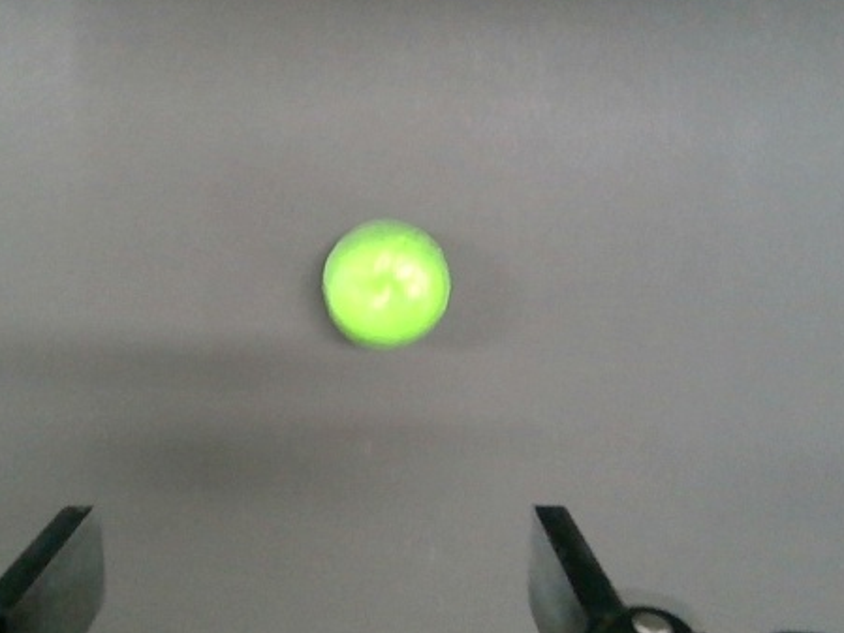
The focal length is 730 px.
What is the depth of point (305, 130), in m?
0.452
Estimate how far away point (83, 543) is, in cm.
14.1
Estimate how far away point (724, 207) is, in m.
0.442
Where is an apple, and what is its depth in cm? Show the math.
Pixel: (388, 284)
Opposite edges: (322, 284), (450, 284)
Span in the image = 450 - 322 = 128 px
Actual span ≈ 7.2 cm
Distance = focal length * actual span / span in the image = 730 * 7.2 / 128 = 41.1 cm
